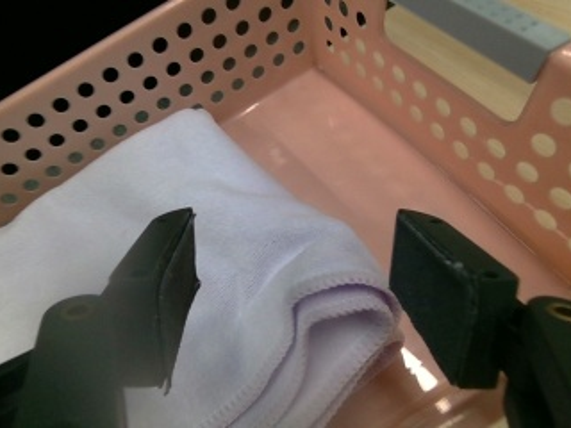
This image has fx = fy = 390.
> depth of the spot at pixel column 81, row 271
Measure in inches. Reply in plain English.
Around 7.1 in.
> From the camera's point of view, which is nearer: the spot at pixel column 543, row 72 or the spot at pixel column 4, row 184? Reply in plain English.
That's the spot at pixel column 543, row 72.
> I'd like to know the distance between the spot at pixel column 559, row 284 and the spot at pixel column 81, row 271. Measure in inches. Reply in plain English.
Close to 8.3 in.
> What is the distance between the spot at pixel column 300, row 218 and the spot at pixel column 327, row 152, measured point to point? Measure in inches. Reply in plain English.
About 3.2 in.
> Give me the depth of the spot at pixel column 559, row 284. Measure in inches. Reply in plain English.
Looks like 6.5 in.
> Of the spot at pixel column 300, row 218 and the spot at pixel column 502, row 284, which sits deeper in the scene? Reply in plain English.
The spot at pixel column 300, row 218 is further away.
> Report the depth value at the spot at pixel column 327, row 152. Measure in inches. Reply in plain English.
Looks like 8.9 in.
